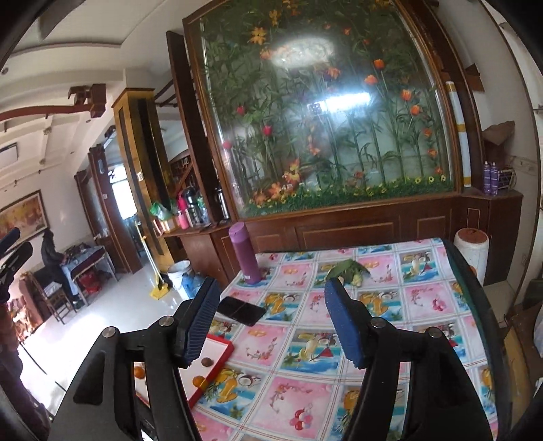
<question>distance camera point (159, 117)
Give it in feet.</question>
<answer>11.5 ft</answer>
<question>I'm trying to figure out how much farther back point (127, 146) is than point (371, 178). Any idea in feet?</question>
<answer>2.1 ft</answer>
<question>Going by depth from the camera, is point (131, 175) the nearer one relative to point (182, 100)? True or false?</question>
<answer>false</answer>
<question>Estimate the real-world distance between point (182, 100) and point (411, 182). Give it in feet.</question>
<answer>6.6 ft</answer>
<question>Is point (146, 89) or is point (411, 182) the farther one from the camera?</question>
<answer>point (146, 89)</answer>
